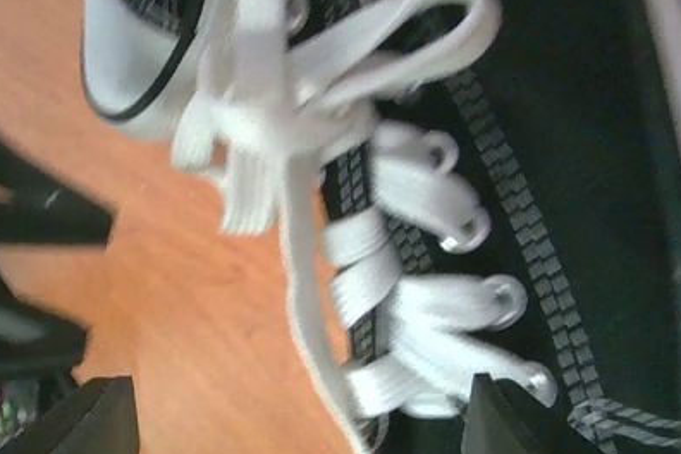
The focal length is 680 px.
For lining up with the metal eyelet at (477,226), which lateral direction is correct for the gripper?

right

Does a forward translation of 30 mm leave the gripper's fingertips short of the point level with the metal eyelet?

yes

